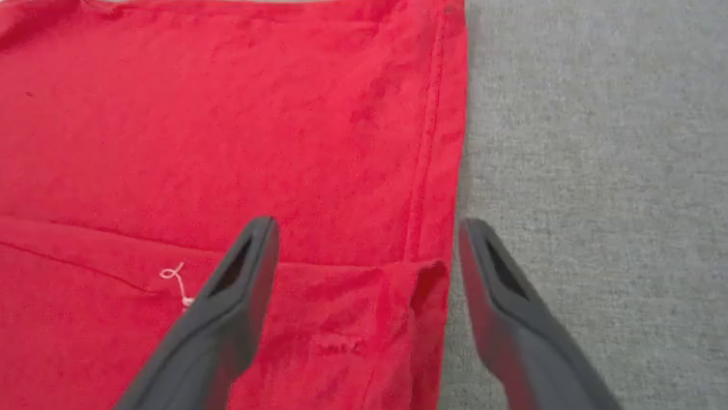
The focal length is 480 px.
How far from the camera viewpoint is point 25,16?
27.4 cm

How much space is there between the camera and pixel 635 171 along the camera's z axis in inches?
7.58

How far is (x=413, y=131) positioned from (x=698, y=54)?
15.5cm

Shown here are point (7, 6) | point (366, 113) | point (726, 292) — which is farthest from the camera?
point (7, 6)

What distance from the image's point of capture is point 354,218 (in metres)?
0.184

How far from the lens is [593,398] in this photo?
0.224ft

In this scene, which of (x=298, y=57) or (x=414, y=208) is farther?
(x=298, y=57)

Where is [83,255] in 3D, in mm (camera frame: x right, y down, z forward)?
(-107, 19, 183)

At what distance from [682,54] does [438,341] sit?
0.641ft

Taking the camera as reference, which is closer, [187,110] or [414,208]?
[414,208]

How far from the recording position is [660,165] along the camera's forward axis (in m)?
0.194

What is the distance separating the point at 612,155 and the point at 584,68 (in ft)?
0.184

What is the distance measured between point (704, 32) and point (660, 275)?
15.6 cm

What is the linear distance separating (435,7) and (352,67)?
0.055 m

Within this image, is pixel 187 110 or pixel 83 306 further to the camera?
pixel 187 110

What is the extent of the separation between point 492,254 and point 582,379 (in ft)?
0.100

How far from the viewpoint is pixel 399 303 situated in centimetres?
16.0

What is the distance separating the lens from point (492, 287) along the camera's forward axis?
3.47 inches

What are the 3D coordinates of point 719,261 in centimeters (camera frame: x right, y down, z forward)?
(12.7, 2.0, 16.9)

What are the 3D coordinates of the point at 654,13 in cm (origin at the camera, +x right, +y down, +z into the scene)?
(16.1, -10.6, 25.4)

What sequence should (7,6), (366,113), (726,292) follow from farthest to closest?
(7,6)
(366,113)
(726,292)

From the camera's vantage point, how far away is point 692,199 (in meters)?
0.184

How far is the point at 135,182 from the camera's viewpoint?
0.666 feet
